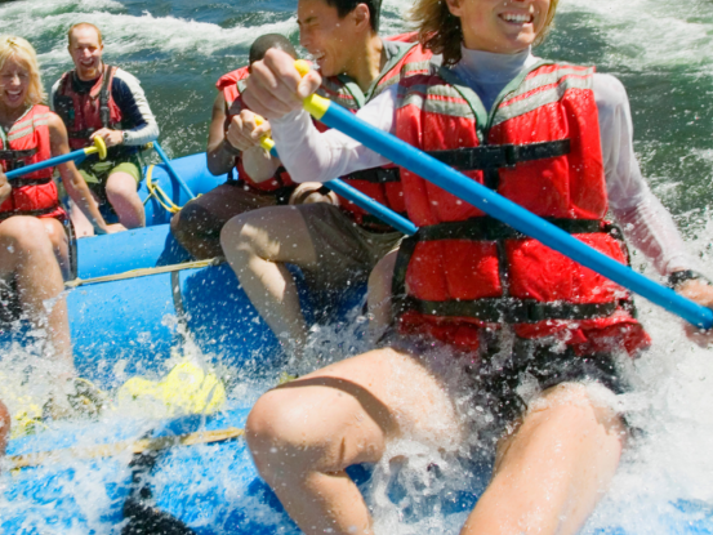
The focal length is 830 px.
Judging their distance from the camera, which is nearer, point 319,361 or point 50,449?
point 50,449

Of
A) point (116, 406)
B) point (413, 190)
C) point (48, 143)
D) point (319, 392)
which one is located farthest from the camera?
point (48, 143)

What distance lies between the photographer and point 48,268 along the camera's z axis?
2.65 meters

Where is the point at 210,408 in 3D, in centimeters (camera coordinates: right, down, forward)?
(-41, 40, 229)

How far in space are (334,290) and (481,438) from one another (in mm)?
977

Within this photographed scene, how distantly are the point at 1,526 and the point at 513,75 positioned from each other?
60.1 inches

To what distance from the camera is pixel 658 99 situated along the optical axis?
22.9 feet

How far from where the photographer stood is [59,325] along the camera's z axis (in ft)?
8.78

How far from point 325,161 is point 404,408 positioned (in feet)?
1.70

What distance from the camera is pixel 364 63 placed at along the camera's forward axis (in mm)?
2707

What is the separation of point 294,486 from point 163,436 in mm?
698

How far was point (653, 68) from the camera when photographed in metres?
7.90

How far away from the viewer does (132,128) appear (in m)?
4.44

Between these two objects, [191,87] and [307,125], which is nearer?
[307,125]

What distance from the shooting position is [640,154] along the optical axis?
19.6 feet

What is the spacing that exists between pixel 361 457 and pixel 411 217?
0.57m

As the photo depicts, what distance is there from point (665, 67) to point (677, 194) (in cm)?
299

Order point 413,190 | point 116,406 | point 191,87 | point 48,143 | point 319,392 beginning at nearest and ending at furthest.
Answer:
point 319,392, point 413,190, point 116,406, point 48,143, point 191,87

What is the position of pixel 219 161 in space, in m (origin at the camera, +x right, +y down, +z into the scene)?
(-0.52, -0.40, 3.13)

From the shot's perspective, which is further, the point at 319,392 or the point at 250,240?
the point at 250,240

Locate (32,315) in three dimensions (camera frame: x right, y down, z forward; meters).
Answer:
(-1.08, 0.16, 2.65)

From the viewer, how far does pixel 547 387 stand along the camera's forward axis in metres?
1.72

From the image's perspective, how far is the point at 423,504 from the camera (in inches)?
68.8
